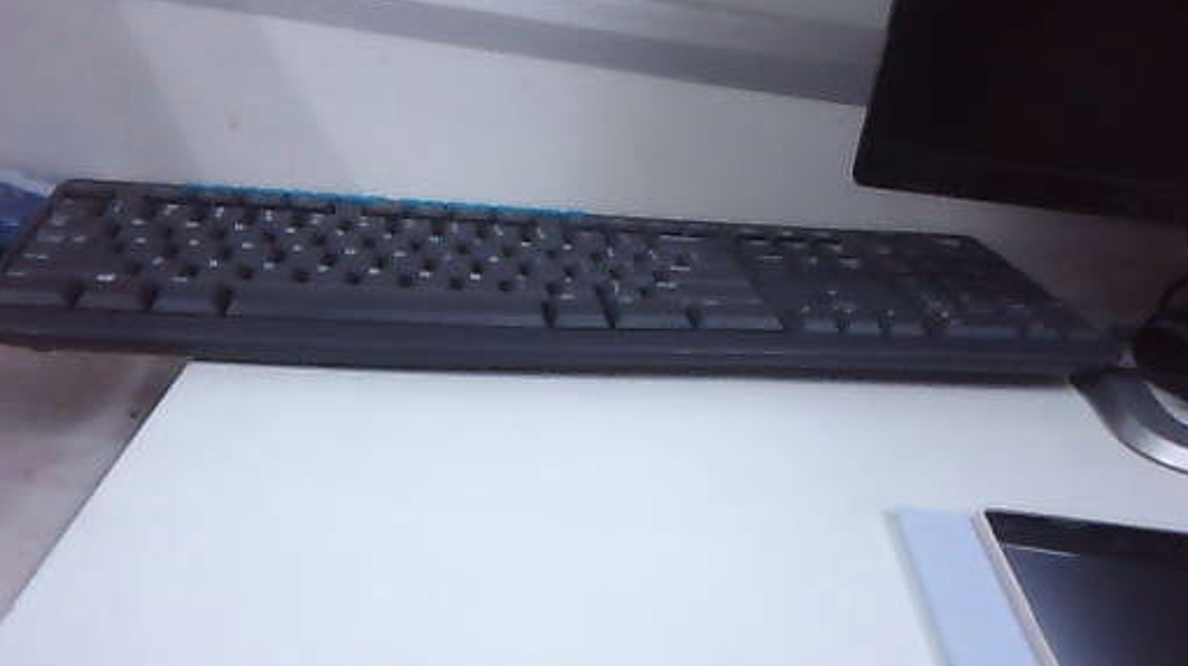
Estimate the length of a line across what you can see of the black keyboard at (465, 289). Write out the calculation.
True span ≈ 42.6 cm
Opposite edges: (2, 260), (1095, 329)
Span in the image = √((1095 - 2)² + (329 - 260)²) = 1095 px
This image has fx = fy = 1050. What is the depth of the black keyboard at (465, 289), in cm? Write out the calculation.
Depth = focal length × true span / span in the image = 1050 × 42.6 / 1095 = 40.8 cm
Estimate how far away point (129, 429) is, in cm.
41.4
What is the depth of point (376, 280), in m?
0.394
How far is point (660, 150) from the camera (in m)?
0.578
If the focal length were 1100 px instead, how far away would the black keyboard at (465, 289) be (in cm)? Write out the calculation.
Depth = focal length × true span / span in the image = 1100 × 42.6 / 1095 = 42.8 cm
